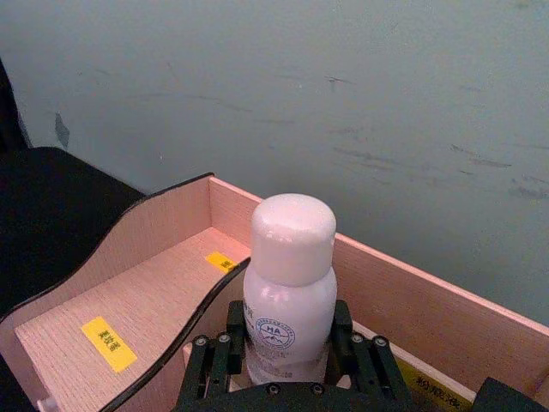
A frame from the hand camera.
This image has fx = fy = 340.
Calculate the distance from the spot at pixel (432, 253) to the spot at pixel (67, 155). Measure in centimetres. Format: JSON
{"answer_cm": 71.1}
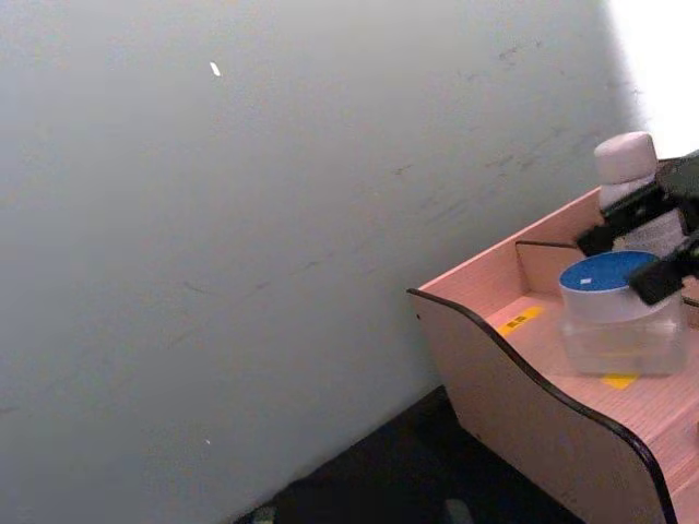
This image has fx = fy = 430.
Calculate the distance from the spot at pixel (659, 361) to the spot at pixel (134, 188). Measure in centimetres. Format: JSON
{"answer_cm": 44.3}
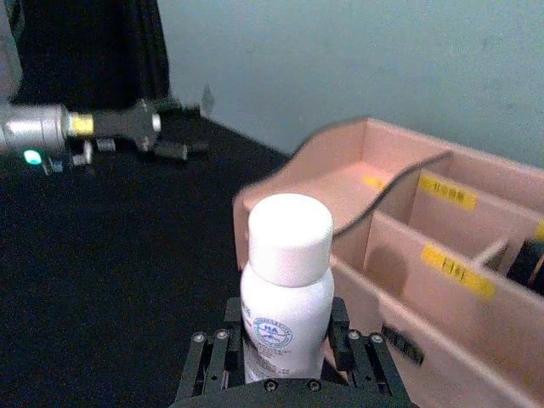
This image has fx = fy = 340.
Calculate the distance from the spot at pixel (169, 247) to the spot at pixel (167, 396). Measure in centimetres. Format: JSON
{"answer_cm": 18.4}
